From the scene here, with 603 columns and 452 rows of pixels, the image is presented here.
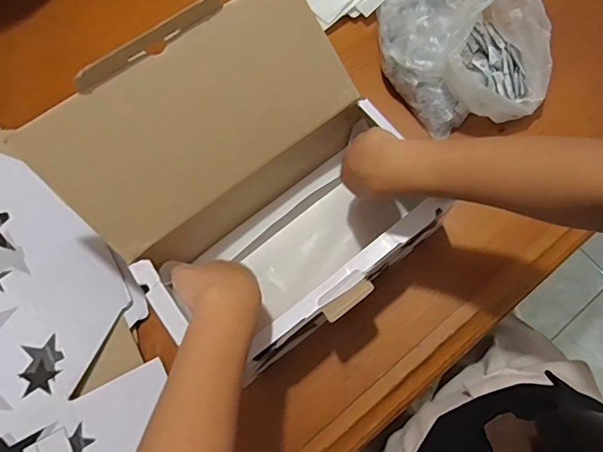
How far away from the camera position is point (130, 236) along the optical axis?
0.468 meters

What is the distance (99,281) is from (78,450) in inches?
6.10

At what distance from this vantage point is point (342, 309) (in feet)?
1.440

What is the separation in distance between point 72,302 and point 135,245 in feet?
0.339

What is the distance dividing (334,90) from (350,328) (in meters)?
0.256

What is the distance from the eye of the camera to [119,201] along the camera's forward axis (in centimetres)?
46.2

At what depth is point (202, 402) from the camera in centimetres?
32.3

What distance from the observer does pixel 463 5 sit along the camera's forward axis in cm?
48.2

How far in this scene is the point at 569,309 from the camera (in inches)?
44.43

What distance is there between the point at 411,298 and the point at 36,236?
39.4 centimetres

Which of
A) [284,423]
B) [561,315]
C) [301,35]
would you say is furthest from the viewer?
[561,315]

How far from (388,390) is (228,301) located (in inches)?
8.93

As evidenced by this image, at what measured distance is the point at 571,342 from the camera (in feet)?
3.611

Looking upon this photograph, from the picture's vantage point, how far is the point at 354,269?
17.52 inches

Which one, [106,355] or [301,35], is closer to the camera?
[301,35]

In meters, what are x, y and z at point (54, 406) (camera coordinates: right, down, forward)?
(-0.212, 0.156, 0.474)

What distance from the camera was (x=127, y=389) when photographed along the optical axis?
514mm

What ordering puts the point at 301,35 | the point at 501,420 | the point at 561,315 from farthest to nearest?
the point at 561,315 > the point at 301,35 > the point at 501,420

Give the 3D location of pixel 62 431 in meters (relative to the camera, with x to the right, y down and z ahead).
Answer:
(-0.203, 0.176, 0.471)

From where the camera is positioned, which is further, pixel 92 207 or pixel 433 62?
pixel 433 62

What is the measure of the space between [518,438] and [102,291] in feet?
1.384

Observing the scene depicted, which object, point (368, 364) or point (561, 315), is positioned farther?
point (561, 315)

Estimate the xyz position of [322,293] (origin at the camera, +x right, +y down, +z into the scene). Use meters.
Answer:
(0.023, 0.060, 0.444)
